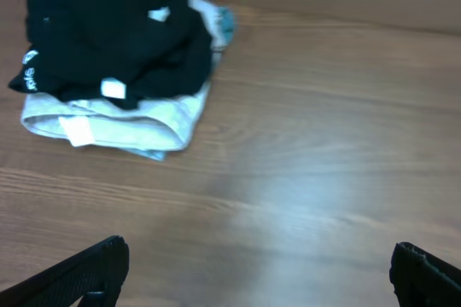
> Would you need to slide right to line up with the black cloth seen at (98,41)?
no
> With 70 centimeters more along my pointing direction, would I still be short of the black cloth seen at (98,41)?
no
